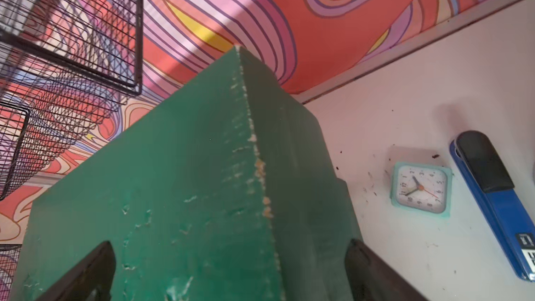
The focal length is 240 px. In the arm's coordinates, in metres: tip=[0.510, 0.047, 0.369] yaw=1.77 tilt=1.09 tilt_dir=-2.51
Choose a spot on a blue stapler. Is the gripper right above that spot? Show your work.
Blue stapler: pixel (473, 151)
Going straight down, the gripper lands at: (387, 251)
Error right in the image ≈ 0.119 m
Error up in the image ≈ 0.095 m
Image right, in the arm's axes = (cos(yaw), sin(yaw)) = (cos(1.77), sin(1.77)) = (-0.198, 0.980)
Image up, in the arm's axes = (-sin(yaw), cos(yaw)) = (-0.980, -0.198)
Move = error right * image right + error up * image up = 0.119 * (-0.198, 0.980) + 0.095 * (-0.980, -0.198) = (-0.117, 0.098) m
Target = tip + move = (0.510, 0.047) + (-0.117, 0.098) = (0.393, 0.145) m
Length of the move = sqrt((-0.117)^2 + 0.098^2) = 0.153 m
Lined up (within 0.02 m)? 0.153 >= 0.02, so no
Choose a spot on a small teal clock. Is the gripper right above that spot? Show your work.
Small teal clock: pixel (421, 182)
Going straight down, the gripper lands at: (387, 251)
Error right in the image ≈ 0.063 m
Error up in the image ≈ 0.077 m
Image right, in the arm's axes = (cos(yaw), sin(yaw)) = (cos(1.77), sin(1.77)) = (-0.198, 0.980)
Image up, in the arm's axes = (-sin(yaw), cos(yaw)) = (-0.980, -0.198)
Move = error right * image right + error up * image up = 0.063 * (-0.198, 0.980) + 0.077 * (-0.980, -0.198) = (-0.088, 0.046) m
Target = tip + move = (0.510, 0.047) + (-0.088, 0.046) = (0.422, 0.093) m
Length of the move = sqrt((-0.088)^2 + 0.046^2) = 0.099 m
Lined up (within 0.02 m)? 0.099 >= 0.02, so no
